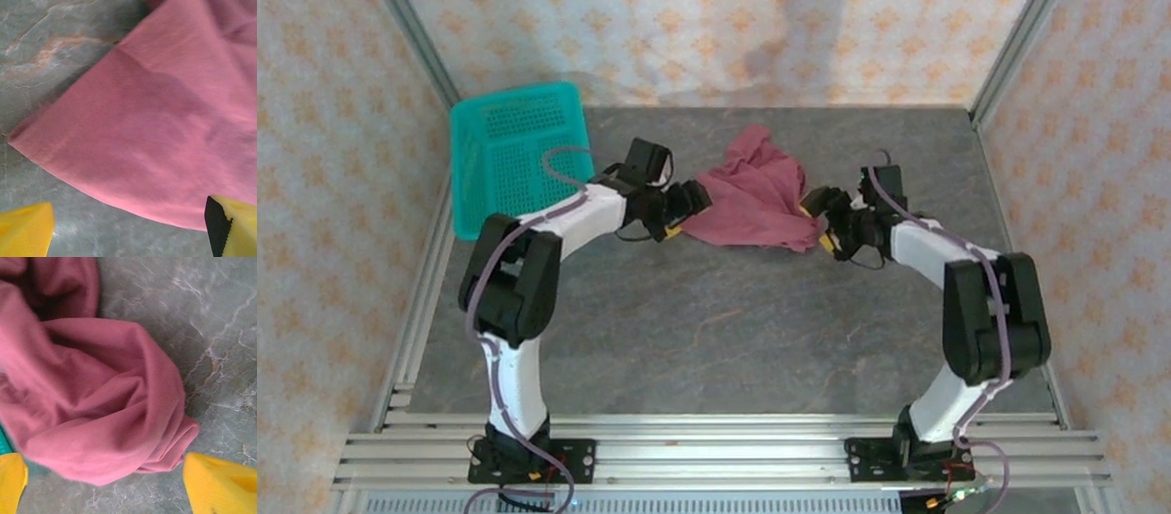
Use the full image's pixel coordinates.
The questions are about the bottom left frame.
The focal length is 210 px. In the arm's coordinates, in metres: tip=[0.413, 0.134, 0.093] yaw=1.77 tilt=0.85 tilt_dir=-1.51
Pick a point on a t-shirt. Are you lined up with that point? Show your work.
T-shirt: at (90, 407)
Where the gripper would land if lowered vertically: (121, 451)
Offset right in the picture ≈ -0.033 m
Offset up in the picture ≈ 0.009 m
Picture right, in the arm's axes = (cos(yaw), sin(yaw)) = (cos(1.77), sin(1.77)) = (-0.198, 0.980)
Picture up, in the arm's axes = (-sin(yaw), cos(yaw)) = (-0.980, -0.198)
Move = offset right × picture right + offset up × picture up = -0.033 × (-0.198, 0.980) + 0.009 × (-0.980, -0.198) = (-0.002, -0.034) m
Goal = tip + move = (0.413, 0.134) + (-0.002, -0.034) = (0.411, 0.100) m
Distance to move = √((-0.002)² + (-0.034)²) = 0.034 m
Lined up (within 0.02 m)? 0.034 ≥ 0.02, so no
